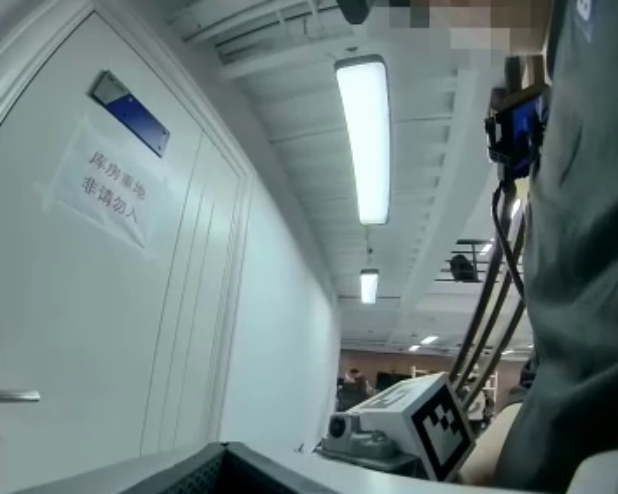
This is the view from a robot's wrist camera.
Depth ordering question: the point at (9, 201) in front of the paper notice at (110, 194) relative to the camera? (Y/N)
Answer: Y
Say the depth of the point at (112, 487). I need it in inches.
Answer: 1.6 inches
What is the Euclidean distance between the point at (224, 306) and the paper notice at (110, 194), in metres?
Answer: 0.616 metres
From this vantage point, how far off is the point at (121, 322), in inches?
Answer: 20.4 inches
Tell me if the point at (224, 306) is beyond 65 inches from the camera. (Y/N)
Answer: N
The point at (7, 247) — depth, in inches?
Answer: 11.2 inches
